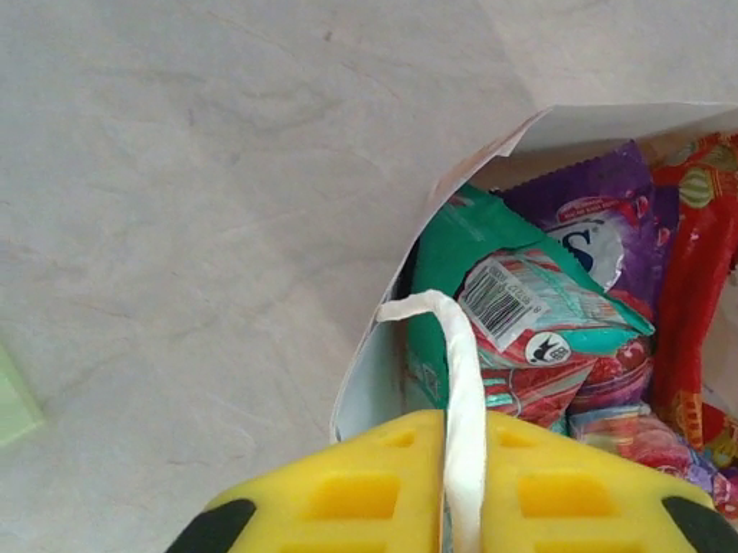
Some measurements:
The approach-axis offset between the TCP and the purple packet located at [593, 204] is 5.6 in.
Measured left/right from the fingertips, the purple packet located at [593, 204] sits 2.2 in right.
